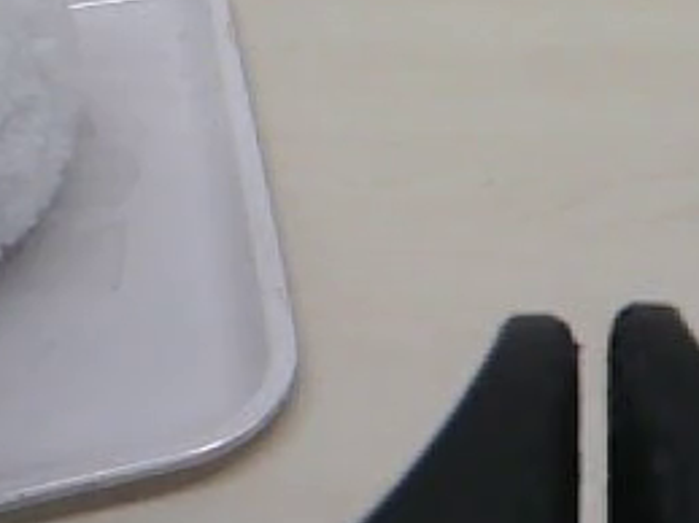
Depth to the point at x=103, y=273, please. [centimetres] 41.7 cm
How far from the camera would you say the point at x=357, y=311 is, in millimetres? 394 mm
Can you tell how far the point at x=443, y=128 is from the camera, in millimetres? 458 mm
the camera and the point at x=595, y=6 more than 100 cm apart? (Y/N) N
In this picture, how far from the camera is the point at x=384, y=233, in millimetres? 419 mm
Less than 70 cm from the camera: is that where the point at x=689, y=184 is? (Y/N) Y
